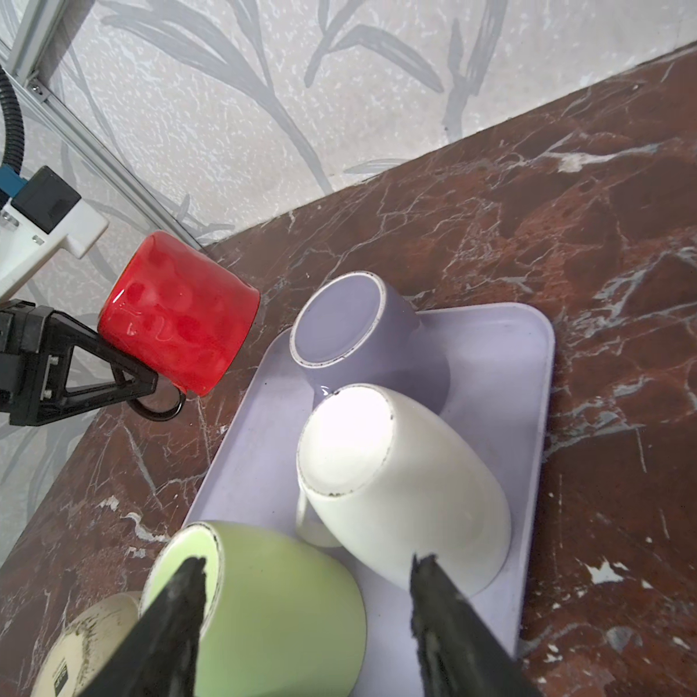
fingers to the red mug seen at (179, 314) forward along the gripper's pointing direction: 0.18 m.
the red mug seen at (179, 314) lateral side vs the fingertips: Left.
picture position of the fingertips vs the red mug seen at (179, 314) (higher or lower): Lower.
